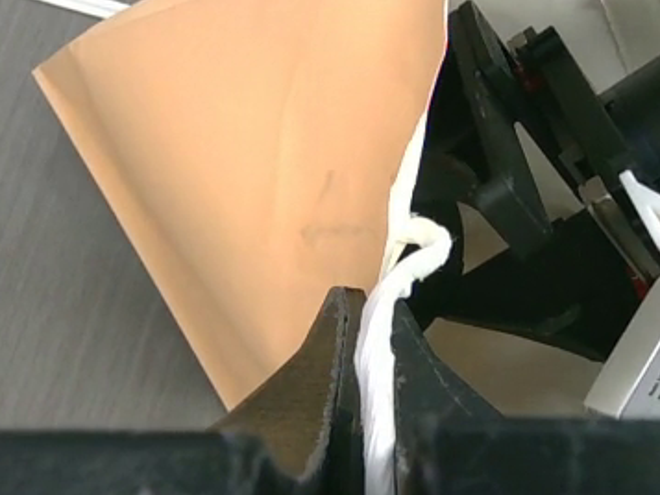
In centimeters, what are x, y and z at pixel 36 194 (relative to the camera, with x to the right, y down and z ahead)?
(-16.5, -3.0, 42.1)

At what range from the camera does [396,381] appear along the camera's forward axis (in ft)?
0.313

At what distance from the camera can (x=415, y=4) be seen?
0.475ft

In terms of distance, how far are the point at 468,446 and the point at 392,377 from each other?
63mm

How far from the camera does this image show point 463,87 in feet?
0.679

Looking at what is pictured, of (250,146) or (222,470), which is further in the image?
(250,146)

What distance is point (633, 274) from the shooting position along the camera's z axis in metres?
0.194

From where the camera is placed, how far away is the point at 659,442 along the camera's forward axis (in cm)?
3.4

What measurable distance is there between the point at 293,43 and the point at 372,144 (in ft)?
0.126

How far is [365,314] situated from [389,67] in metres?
0.055

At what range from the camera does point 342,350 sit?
109 millimetres

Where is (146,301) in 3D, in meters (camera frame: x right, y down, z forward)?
(-0.103, 0.031, 0.422)

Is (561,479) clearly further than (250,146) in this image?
No

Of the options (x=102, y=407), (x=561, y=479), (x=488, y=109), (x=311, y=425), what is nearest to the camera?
(x=561, y=479)

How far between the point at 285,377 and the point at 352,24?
3.52 inches

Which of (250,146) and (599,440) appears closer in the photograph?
(599,440)

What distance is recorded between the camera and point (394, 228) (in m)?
0.134

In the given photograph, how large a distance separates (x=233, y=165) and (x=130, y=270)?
24.1cm

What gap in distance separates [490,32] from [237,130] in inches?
3.57

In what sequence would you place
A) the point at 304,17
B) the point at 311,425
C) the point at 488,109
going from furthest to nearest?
the point at 488,109
the point at 304,17
the point at 311,425

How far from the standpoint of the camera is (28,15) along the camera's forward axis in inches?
17.01

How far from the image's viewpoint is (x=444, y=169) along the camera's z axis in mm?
193

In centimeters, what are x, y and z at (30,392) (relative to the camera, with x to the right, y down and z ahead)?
(-16.1, 7.8, 40.8)
